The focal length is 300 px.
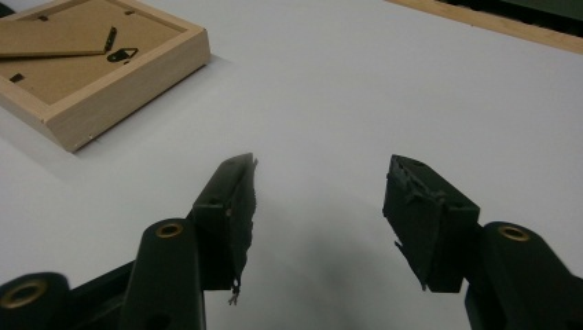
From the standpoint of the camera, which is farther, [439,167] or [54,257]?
[439,167]

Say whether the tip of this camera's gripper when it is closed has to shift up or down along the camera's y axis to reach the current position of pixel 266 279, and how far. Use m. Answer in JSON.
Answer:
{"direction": "down", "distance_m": 0.046}

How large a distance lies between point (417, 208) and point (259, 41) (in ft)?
0.75

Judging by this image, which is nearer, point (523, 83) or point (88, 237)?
point (88, 237)

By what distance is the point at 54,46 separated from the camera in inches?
7.77

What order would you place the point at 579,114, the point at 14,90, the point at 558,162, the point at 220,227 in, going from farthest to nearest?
the point at 579,114 → the point at 558,162 → the point at 14,90 → the point at 220,227

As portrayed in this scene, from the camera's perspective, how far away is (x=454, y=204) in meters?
0.07

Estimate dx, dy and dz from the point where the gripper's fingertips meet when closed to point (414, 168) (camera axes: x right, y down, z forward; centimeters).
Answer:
(2.7, -0.5, -2.6)

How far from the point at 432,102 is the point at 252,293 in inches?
7.34

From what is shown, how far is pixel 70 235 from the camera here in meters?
0.14

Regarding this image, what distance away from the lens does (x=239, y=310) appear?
127 millimetres

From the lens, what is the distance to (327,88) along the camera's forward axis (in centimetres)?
22.7

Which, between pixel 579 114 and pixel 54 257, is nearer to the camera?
pixel 54 257

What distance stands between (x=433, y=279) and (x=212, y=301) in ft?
0.31

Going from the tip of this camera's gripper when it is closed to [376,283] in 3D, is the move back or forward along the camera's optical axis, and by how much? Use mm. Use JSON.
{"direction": "forward", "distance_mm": 25}

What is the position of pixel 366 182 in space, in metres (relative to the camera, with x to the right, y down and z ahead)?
(0.044, 0.010, 0.174)

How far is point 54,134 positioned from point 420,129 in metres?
0.22

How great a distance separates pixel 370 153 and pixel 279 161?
5.8 cm

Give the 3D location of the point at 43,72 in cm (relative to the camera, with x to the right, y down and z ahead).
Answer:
(-15.3, -5.7, 18.4)

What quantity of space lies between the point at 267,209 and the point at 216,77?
0.12 m

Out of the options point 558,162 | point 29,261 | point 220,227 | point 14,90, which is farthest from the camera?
point 558,162

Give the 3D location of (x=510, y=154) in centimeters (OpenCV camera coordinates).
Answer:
(14.5, -0.7, 19.5)

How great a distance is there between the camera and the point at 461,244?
0.228ft

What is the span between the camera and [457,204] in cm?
6.8

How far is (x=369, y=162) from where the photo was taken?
18.3cm

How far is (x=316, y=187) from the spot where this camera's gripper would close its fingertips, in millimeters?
58

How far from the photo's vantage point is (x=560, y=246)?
155 millimetres
